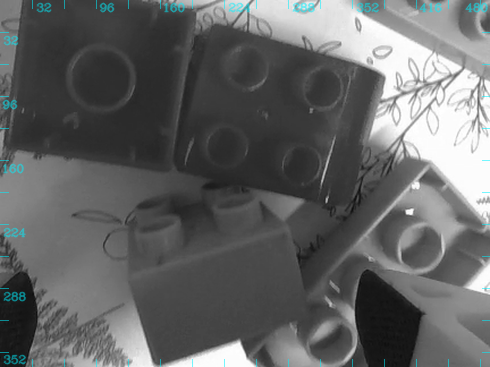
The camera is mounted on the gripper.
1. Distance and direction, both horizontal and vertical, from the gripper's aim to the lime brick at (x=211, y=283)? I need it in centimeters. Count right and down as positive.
0.3, -1.0
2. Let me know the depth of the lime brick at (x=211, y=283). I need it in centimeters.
8.3
